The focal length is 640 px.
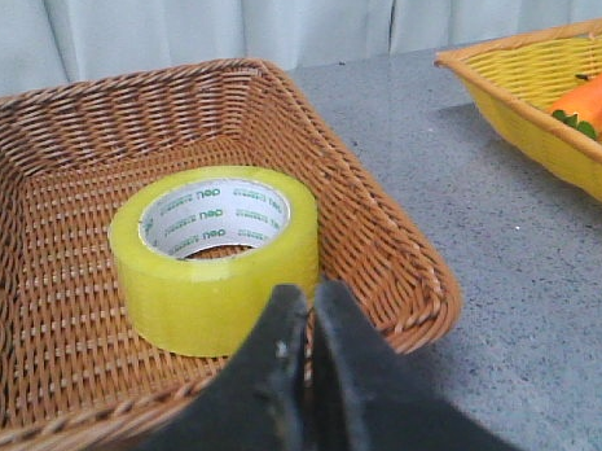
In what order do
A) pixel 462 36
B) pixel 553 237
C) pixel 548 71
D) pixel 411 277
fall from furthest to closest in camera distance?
pixel 462 36 > pixel 548 71 > pixel 553 237 > pixel 411 277

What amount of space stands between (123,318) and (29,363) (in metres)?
0.052

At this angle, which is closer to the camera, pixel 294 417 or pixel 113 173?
pixel 294 417

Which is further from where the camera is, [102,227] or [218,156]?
[218,156]

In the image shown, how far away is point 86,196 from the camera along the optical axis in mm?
464

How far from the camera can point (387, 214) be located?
337 millimetres

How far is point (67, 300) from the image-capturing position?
1.237ft

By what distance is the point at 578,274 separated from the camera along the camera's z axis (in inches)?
15.45

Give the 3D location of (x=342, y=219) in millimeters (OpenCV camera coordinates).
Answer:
(24, -3, 372)

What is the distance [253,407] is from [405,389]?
18 millimetres

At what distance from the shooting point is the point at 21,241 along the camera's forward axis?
42.5cm

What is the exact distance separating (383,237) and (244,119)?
22.8cm

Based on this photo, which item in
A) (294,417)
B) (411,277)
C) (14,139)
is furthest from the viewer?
(14,139)

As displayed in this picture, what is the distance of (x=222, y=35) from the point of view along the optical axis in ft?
2.141

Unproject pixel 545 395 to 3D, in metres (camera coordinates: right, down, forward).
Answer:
(0.120, 0.083, 0.322)

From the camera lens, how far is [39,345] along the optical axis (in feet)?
1.132

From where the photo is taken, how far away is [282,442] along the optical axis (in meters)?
0.064

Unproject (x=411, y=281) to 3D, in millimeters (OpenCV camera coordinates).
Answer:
(53, 27, 308)

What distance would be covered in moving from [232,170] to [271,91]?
12.9 cm

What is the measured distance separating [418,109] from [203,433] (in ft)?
1.819

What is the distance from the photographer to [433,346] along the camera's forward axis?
0.350m

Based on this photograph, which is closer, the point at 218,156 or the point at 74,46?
the point at 218,156

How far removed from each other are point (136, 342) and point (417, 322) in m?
0.154
